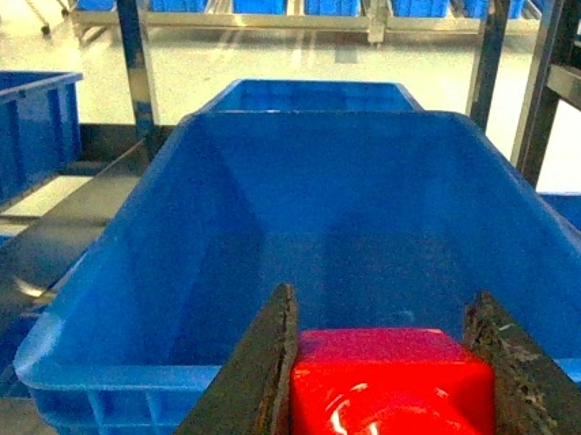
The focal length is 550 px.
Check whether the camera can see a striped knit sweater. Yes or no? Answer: no
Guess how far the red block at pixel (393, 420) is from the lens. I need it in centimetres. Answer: 7.3 centimetres
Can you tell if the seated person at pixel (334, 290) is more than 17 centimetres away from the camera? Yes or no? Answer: can't see any seated person
